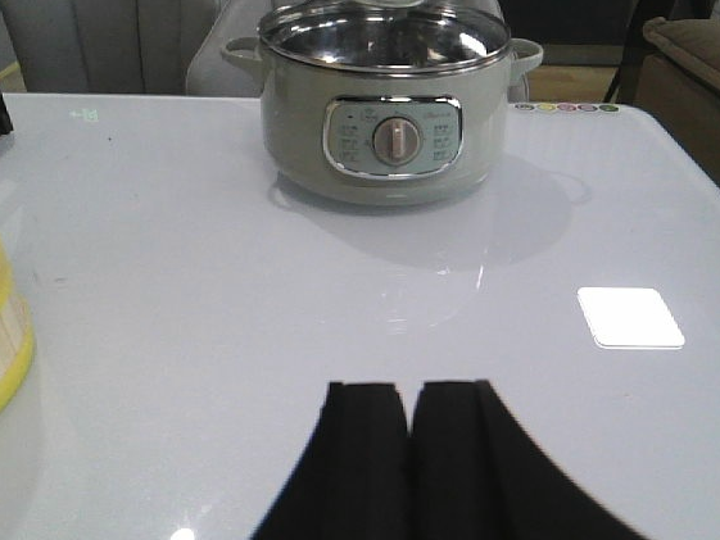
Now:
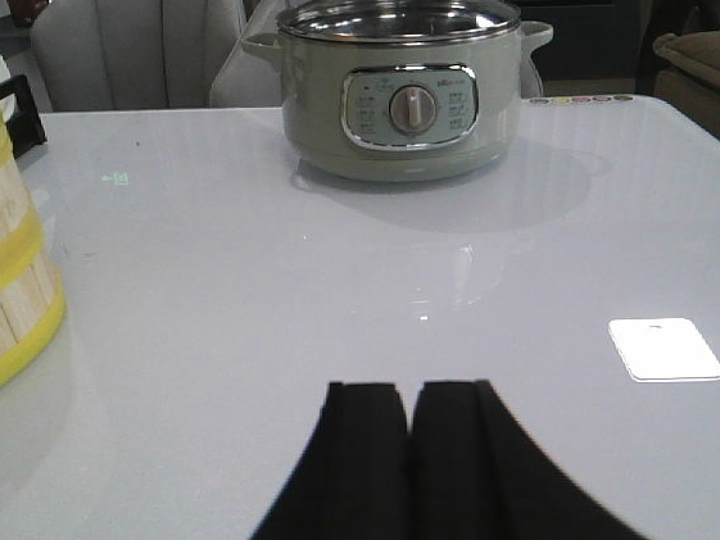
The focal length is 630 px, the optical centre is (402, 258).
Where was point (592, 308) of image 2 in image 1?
[564, 370]
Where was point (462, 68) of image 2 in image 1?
[448, 100]
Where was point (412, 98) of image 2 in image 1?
[396, 129]
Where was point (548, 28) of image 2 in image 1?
[538, 51]
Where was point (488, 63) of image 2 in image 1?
[475, 94]
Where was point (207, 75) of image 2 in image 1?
[184, 39]
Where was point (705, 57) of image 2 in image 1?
[693, 47]
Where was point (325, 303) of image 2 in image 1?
[300, 351]
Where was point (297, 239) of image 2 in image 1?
[273, 269]
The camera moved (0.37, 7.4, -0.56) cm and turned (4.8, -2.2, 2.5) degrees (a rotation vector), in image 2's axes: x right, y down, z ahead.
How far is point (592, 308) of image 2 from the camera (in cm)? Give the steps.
Same point in image 1: (564, 370)
Lens distortion: small
Without the rotation = (564, 370) rotated by (-4.8, 2.2, -2.5) degrees = (599, 419)
Parallax in y = 419 - 308 = 111 px
Pixels from centre = 419 - 258 = 161 px
Depth = (focal length · move down - pixels from centre · move ahead) / parallax = (630 · 7.4 - 161 · (-0.56)) / 111 = (4662 - (-90.16)) / 111 = 4752.16 / 111 = 42.8 cm
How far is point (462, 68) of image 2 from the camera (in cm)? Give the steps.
Same point in image 1: (448, 100)
Lens distortion: small
Without the rotation = (448, 100) rotated by (-4.8, 2.2, -2.5) degrees = (466, 152)
Parallax in y = 152 - 68 = 84 px
Pixels from centre = 152 - 258 = -106 px
Depth = (focal length · move down - pixels from centre · move ahead) / parallax = (630 · 7.4 - (-106) · (-0.56)) / 84 = (4662 - 59.36) / 84 = 4602.64 / 84 = 54.8 cm
